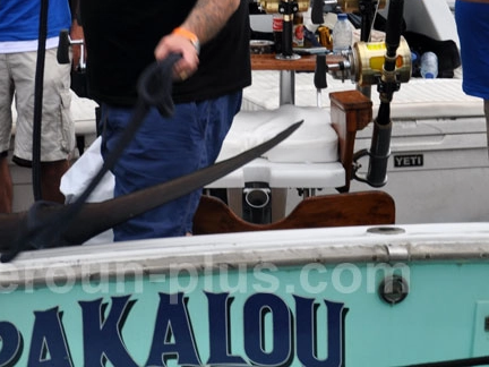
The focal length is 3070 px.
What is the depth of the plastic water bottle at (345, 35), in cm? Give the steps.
Edges: (339, 14), (339, 53)
True size ~ 13.0 cm
Size in the image = 53 - 14 = 39 px
Distance from the camera = focal length * true size / size in the image = 3070 * 13.0 / 39 = 1023.3 cm
